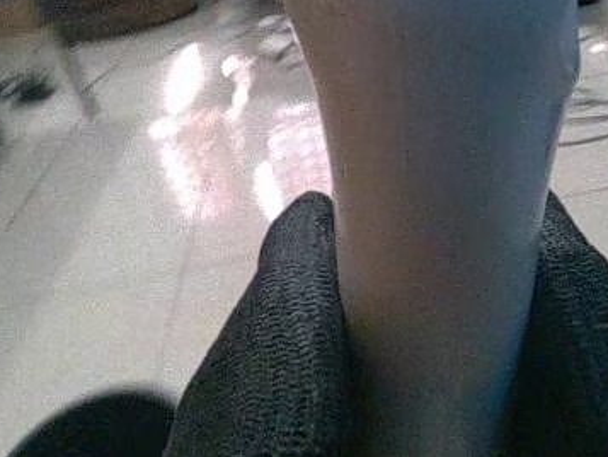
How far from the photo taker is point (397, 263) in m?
0.061

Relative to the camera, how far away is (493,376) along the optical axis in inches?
2.64

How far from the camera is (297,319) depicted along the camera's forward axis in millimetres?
65

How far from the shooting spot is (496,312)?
0.063 meters

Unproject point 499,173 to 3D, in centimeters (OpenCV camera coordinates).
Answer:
(1.6, -0.5, 5.7)

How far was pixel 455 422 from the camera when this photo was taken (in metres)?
0.069

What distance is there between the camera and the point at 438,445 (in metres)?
0.071

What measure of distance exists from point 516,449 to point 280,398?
1.14 inches

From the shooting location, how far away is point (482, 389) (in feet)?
0.222

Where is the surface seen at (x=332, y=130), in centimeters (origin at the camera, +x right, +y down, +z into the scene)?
(0.3, -0.9, 6.0)

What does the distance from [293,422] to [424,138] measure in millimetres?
25

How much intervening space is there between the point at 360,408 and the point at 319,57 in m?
0.036

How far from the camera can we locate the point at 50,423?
0.814 meters

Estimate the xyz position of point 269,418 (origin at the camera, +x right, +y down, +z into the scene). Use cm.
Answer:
(-0.3, 1.5, 5.8)

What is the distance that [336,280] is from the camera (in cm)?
6.9
